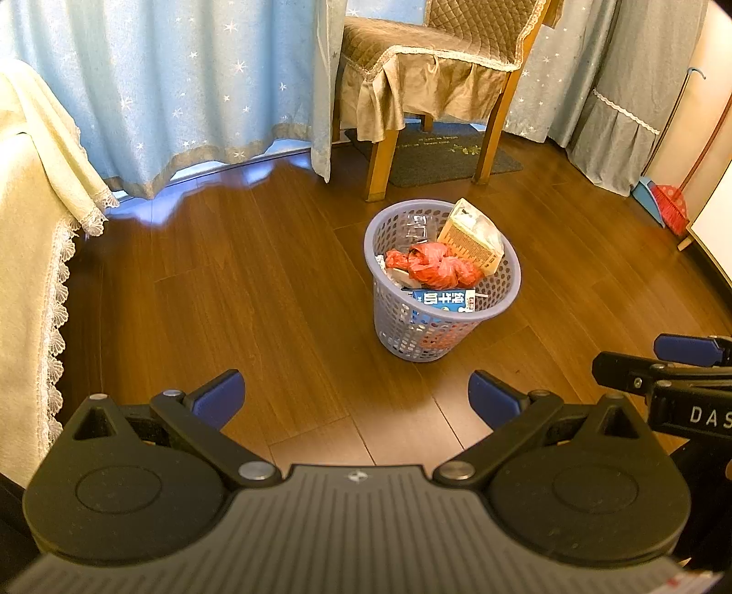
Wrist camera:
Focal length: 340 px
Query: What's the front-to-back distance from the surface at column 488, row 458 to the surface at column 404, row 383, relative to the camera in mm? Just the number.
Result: 509
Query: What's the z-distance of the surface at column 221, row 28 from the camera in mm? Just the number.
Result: 572
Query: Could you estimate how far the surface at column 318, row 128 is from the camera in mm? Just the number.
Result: 744
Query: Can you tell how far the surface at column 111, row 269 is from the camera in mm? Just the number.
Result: 664
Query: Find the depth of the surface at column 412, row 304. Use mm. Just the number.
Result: 413
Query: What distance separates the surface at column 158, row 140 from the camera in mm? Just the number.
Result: 699
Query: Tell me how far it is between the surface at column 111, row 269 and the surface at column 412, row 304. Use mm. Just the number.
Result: 708
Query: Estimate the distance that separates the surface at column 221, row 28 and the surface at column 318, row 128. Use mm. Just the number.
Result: 366
